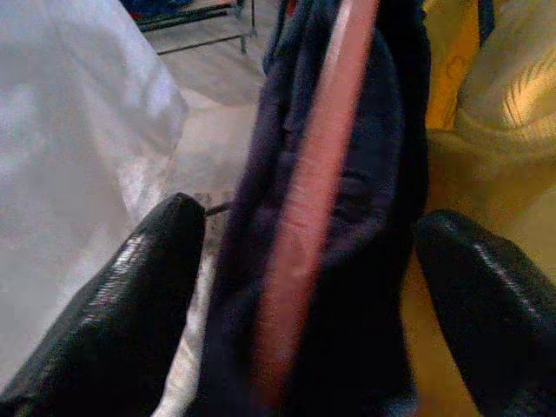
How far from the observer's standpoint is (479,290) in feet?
0.241

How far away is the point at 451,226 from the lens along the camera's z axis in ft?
0.282

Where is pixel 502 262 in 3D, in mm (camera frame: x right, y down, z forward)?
(45, 12, 70)

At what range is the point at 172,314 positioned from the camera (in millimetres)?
79

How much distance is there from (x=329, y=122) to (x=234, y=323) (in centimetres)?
5.4

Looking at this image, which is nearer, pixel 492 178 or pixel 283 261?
pixel 283 261

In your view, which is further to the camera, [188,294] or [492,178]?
[492,178]

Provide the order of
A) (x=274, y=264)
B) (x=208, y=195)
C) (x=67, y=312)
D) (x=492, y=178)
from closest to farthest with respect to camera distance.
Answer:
(x=67, y=312) → (x=274, y=264) → (x=492, y=178) → (x=208, y=195)

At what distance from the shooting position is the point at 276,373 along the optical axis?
0.245 feet

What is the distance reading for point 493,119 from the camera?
11.8 centimetres

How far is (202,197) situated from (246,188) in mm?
798

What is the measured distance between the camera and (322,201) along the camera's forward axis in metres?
0.087

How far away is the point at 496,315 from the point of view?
0.224 feet

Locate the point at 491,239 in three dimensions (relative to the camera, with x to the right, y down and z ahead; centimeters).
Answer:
(4.6, 0.8, 7.6)

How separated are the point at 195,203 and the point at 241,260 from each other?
0.070 feet

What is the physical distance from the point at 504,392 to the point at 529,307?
0.017 metres

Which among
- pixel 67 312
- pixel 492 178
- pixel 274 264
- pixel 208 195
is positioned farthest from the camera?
pixel 208 195

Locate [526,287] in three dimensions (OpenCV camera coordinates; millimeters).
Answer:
(45, 15, 64)

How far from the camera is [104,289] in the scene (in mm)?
62

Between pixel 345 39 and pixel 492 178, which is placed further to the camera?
pixel 492 178

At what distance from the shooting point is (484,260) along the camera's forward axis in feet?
0.238

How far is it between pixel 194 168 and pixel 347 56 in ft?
2.795
